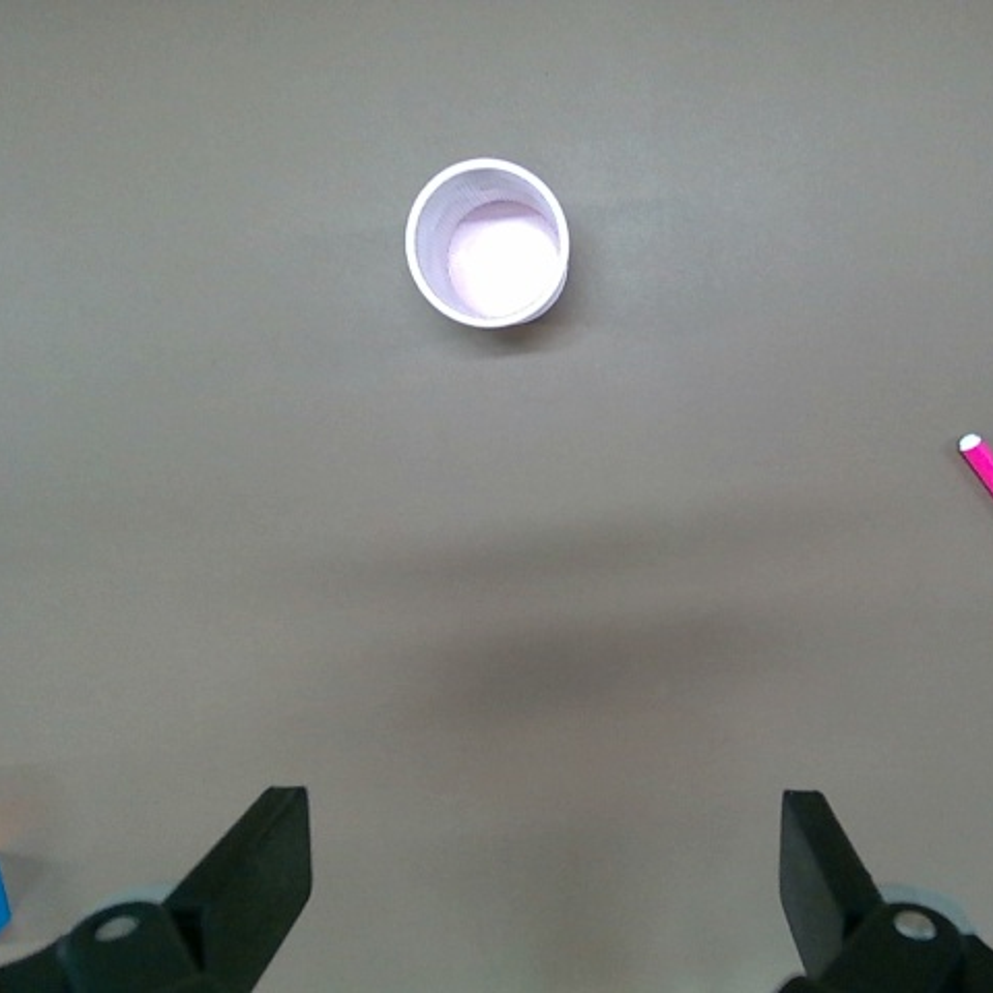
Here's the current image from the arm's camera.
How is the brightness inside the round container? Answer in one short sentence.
The bottom of the container looks overexposed, showing up as a bright white patch.
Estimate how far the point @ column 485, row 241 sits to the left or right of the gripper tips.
6.3 centimeters to the left.
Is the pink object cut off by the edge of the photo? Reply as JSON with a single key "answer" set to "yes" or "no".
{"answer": "yes"}
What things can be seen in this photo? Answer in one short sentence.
A white round container, part of a pink stick-like object, a bit of something blue and two black gripper fingers are seen over a grey surface.
